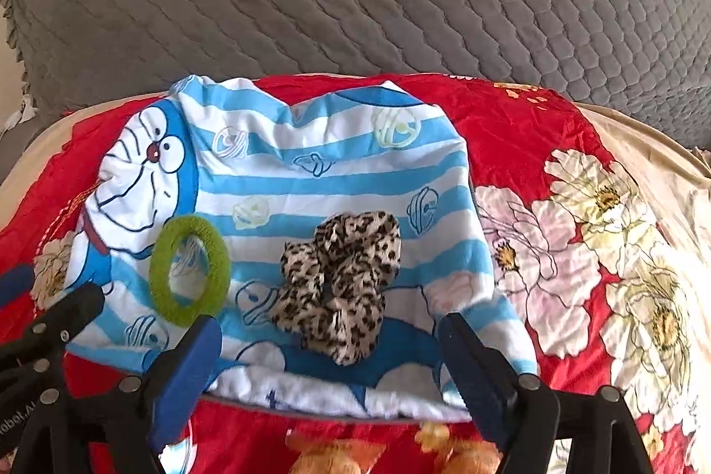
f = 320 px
<question>the leopard-print scrunchie seen at 335,277, width
(in cm) Just the number.</question>
<answer>6.5</answer>
